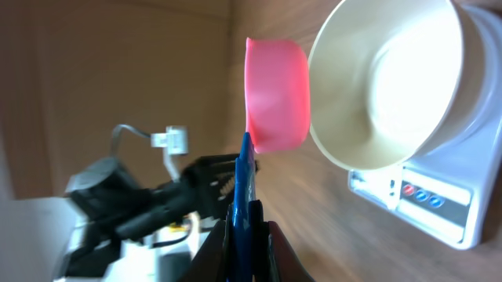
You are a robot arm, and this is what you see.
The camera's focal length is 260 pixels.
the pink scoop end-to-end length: 2.5 in
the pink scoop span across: 1.4 in
